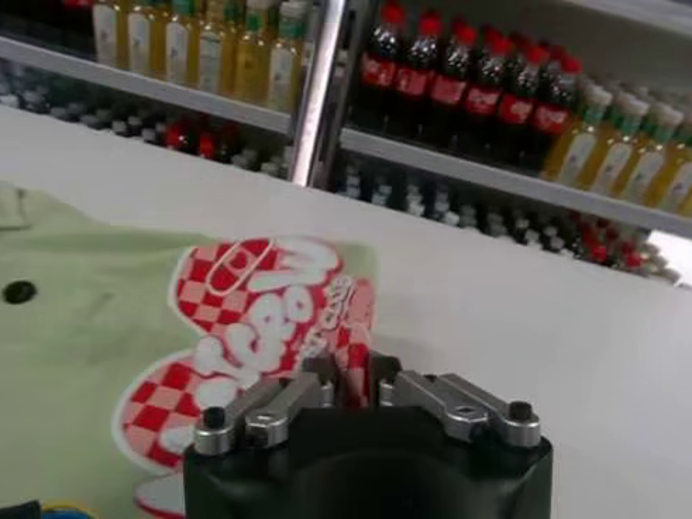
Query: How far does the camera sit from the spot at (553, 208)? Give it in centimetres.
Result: Depth: 120.7 centimetres.
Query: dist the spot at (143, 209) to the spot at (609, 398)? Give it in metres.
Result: They're about 0.349 metres apart.
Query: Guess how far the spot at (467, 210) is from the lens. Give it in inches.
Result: 44.7 inches from the camera.
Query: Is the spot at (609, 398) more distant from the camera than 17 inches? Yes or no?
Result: no
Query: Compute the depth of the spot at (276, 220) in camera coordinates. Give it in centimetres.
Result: Roughly 38.3 centimetres.
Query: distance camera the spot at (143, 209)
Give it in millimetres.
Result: Looks like 345 millimetres.
